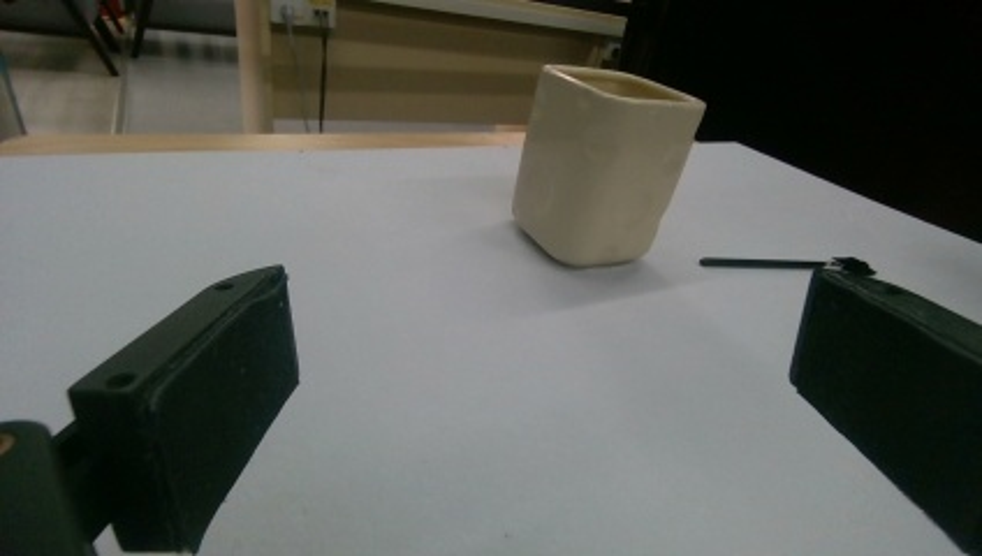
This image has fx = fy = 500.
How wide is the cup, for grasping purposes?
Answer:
9.9 cm
